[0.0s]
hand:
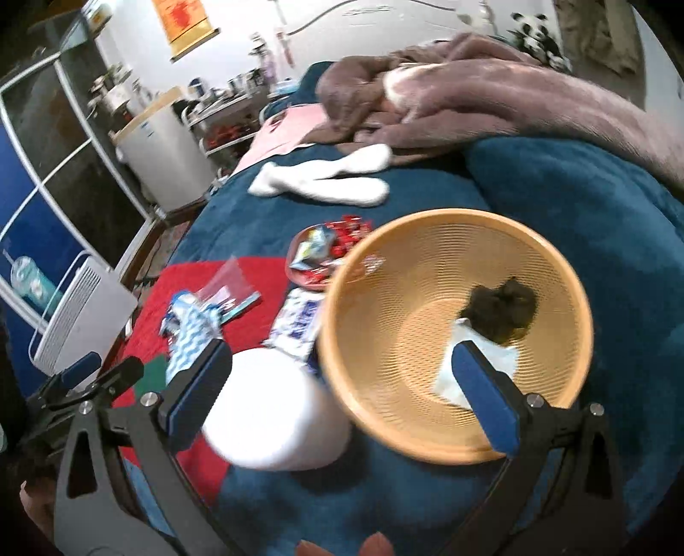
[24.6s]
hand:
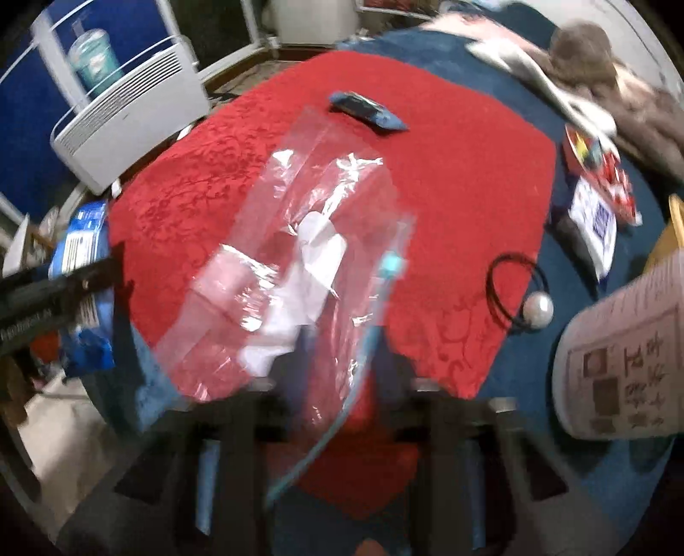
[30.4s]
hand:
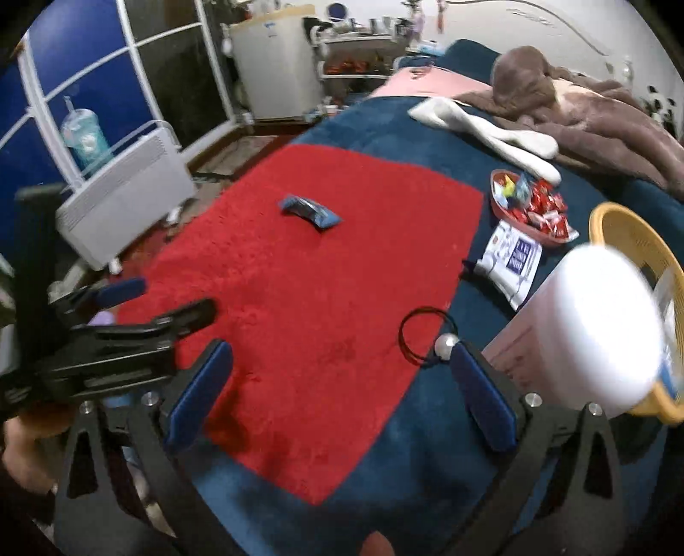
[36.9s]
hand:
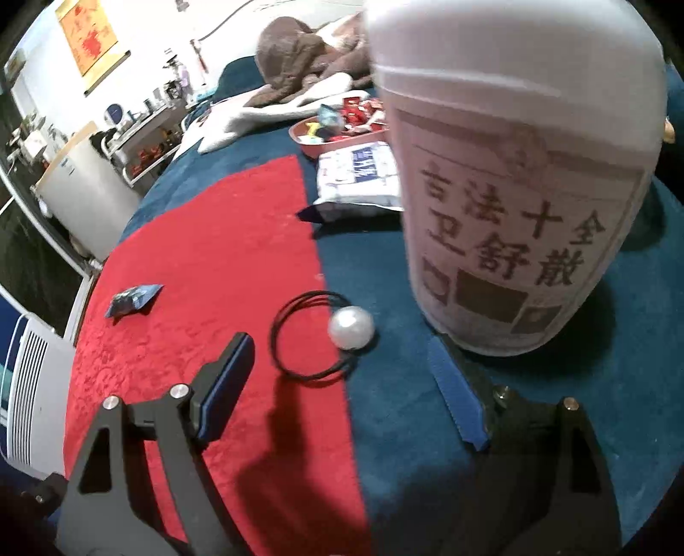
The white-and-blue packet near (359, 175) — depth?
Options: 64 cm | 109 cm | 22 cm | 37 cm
22 cm

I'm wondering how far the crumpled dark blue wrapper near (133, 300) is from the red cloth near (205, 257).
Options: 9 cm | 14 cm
9 cm

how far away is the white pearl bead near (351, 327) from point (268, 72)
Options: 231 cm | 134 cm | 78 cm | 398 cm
78 cm

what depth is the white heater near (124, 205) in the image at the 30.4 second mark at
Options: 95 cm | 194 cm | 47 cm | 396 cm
95 cm

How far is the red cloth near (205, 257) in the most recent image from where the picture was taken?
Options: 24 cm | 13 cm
24 cm

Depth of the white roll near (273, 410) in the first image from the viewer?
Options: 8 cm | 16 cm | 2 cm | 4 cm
16 cm

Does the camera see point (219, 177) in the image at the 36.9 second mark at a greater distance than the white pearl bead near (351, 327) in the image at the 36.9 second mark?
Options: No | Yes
Yes

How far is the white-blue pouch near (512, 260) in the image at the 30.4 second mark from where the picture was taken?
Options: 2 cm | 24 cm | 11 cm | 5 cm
24 cm

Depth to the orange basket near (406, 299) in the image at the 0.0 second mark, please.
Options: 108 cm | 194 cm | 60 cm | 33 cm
33 cm

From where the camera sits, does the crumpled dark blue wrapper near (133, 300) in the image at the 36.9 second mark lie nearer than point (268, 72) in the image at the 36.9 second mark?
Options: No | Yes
Yes

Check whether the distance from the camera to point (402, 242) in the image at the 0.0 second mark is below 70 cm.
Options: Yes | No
Yes

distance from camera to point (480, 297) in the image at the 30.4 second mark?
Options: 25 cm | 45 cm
25 cm

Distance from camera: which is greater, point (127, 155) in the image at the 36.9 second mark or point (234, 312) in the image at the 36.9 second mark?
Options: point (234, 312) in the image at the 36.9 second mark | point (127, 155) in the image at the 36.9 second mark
point (127, 155) in the image at the 36.9 second mark

